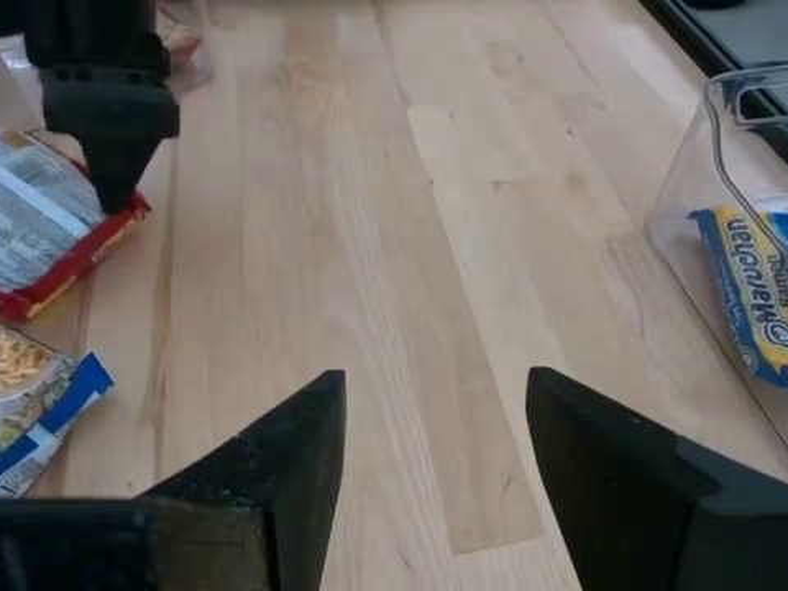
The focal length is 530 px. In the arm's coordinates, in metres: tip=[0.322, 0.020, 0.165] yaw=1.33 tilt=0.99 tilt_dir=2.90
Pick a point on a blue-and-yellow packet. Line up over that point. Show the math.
Blue-and-yellow packet: pixel (787, 343)
Where the gripper would land: (403, 555)
Offset right in the image: about 0.213 m
Offset up in the image: about 0.104 m
Image right, in the arm's axes = (cos(yaw), sin(yaw)) = (cos(1.33), sin(1.33)) = (0.238, 0.971)
Image up, in the arm's axes = (-sin(yaw), cos(yaw)) = (-0.971, 0.238)
Move = offset right * image right + offset up * image up = 0.213 * (0.238, 0.971) + 0.104 * (-0.971, 0.238) = (-0.050, 0.232) m
New position = tip + move = (0.322, 0.020) + (-0.050, 0.232) = (0.272, 0.252) m
Length of the move = sqrt((-0.050)^2 + 0.232^2) = 0.237 m
Lined up already (within 0.02 m)? 0.237 >= 0.02, so no
